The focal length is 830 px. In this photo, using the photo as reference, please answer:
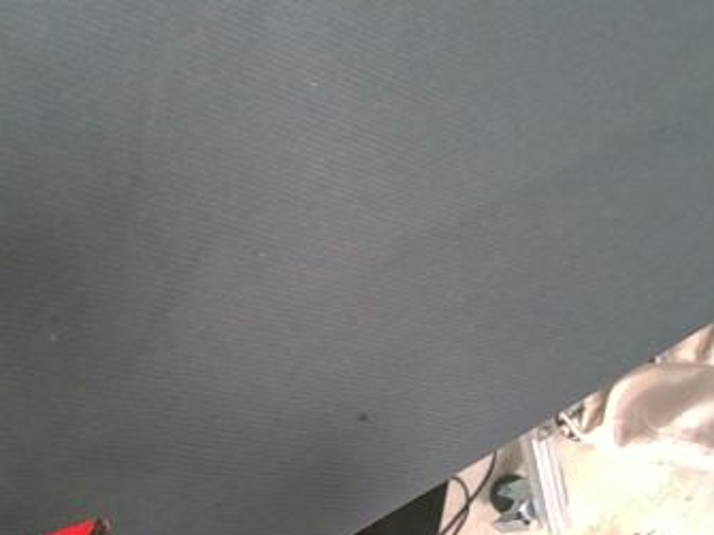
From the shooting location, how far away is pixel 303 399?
175 millimetres

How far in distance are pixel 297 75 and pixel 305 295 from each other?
0.043 metres

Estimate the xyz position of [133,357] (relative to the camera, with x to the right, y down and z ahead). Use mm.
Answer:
(-43, 17, 156)

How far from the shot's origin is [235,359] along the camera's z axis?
0.166 meters

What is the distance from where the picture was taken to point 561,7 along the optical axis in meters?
0.193

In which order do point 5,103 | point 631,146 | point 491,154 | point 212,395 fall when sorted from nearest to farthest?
point 5,103 < point 212,395 < point 491,154 < point 631,146

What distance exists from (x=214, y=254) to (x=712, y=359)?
104.7 cm

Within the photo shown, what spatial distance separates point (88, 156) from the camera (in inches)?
5.76

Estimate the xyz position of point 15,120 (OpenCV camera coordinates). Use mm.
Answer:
(-58, -25, 140)

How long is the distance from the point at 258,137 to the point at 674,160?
0.114 metres

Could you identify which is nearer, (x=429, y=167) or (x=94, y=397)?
(x=94, y=397)

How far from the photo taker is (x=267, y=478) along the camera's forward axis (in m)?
0.174

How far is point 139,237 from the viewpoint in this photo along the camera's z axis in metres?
0.153

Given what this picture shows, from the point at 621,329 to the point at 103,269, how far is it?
0.135 metres

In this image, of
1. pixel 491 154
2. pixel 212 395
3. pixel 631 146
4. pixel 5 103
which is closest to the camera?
pixel 5 103

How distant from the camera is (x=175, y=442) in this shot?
16.2 centimetres

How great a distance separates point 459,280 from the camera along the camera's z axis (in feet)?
0.627

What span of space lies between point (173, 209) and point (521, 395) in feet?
0.327

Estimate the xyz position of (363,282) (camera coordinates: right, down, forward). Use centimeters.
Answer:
(0.1, 0.4, 17.9)

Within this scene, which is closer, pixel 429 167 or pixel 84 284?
pixel 84 284

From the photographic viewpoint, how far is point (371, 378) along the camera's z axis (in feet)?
0.601

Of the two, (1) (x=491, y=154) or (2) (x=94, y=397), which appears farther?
(1) (x=491, y=154)

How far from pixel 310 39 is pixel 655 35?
0.091 metres
